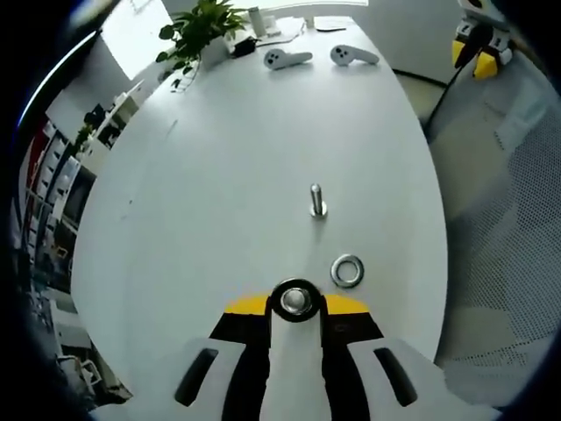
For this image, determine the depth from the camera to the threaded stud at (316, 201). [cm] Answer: 18.0 centimeters, roughly.
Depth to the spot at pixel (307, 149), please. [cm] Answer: Roughly 26.1 centimeters from the viewpoint.
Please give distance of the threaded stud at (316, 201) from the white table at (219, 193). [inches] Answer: ~6.1 inches
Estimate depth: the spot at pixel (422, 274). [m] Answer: Roughly 0.169 meters.
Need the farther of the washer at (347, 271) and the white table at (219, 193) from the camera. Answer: The white table sits farther back.
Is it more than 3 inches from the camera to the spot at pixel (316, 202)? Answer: Yep
